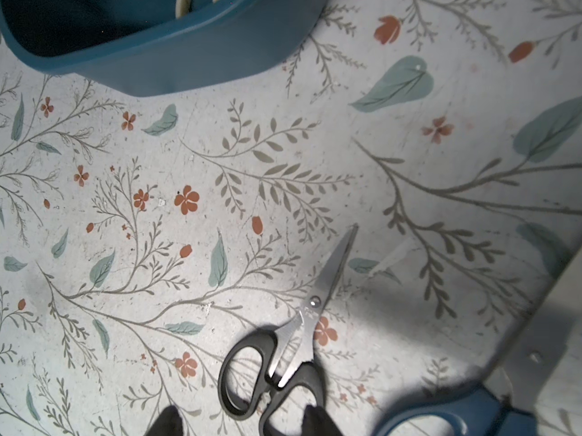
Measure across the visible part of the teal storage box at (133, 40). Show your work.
Actual size ≈ 14.0 cm
Edges: (4, 40), (303, 40)
Size in the image = 303 - 4 = 299 px
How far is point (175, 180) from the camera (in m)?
0.188
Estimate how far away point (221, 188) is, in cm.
17.5
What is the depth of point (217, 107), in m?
0.175
